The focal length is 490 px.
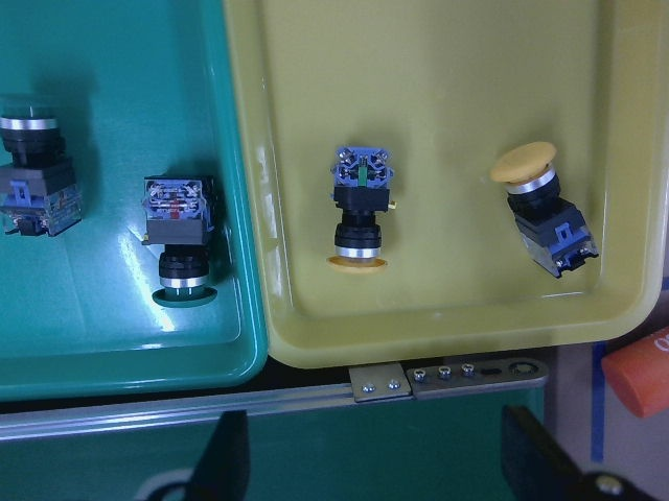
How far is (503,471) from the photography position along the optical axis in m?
0.148

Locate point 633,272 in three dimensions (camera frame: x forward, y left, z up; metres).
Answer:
(0.315, -0.193, -0.015)

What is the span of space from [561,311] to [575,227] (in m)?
0.067

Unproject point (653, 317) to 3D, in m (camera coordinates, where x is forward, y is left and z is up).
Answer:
(0.345, -0.226, -0.048)

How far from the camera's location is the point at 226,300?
32.4 centimetres

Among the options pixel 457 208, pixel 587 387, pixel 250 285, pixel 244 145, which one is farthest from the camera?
pixel 587 387

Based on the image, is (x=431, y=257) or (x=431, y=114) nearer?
(x=431, y=114)

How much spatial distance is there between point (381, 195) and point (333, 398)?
0.401 ft

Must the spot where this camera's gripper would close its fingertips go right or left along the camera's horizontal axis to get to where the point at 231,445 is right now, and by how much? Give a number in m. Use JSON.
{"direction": "left", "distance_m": 0.039}

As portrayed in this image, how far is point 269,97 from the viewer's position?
0.966ft

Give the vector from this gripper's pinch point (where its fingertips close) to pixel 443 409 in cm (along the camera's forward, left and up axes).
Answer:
(11.9, -5.0, -3.4)

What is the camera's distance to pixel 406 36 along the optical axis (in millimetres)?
289

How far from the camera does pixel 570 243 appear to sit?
0.289 meters

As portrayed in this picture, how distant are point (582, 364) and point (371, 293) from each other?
0.166 meters

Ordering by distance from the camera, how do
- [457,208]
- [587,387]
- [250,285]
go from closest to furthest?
1. [250,285]
2. [457,208]
3. [587,387]

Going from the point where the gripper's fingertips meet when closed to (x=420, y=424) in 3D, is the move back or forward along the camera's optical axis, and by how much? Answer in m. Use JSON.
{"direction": "forward", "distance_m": 0.121}

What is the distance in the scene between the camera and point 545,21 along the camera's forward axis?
0.951ft

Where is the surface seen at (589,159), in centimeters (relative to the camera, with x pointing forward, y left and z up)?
(31.2, -16.2, 5.9)

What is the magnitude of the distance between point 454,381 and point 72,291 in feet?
0.821

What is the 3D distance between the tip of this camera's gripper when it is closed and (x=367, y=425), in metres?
0.128

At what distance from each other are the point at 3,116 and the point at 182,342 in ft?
0.557

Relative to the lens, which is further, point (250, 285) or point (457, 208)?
point (457, 208)

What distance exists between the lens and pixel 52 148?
0.273 m

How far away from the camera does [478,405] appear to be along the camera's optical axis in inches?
11.00

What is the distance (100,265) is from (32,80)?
4.63 inches

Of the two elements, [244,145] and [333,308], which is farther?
[333,308]

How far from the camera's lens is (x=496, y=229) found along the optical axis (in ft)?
1.057
